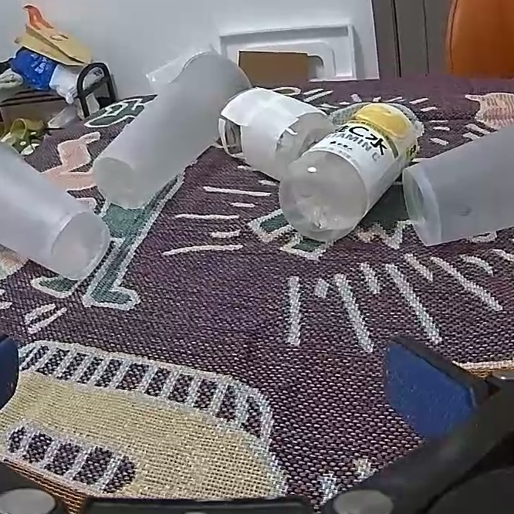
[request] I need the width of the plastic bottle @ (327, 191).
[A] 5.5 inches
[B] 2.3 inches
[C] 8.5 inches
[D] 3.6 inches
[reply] B
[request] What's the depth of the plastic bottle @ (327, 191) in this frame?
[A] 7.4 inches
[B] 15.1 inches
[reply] B
